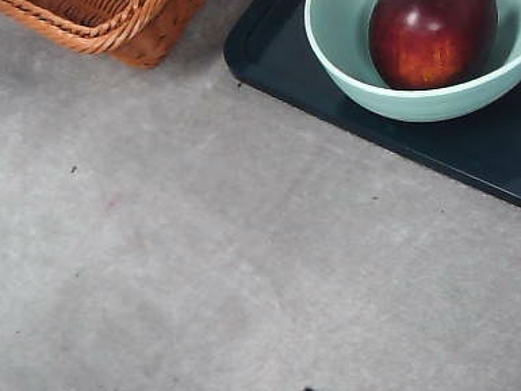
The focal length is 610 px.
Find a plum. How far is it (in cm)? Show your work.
Pixel: (431, 18)
Opposite edges: (371, 20), (495, 20)
Span in the image = 495 − 371 = 124 px
Physical span ≈ 5.7 cm
Distance = focal length × physical span / span in the image = 610 × 5.7 / 124 = 28.0 cm
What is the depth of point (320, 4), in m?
0.315
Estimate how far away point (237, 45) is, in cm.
39.2
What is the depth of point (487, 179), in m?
0.302
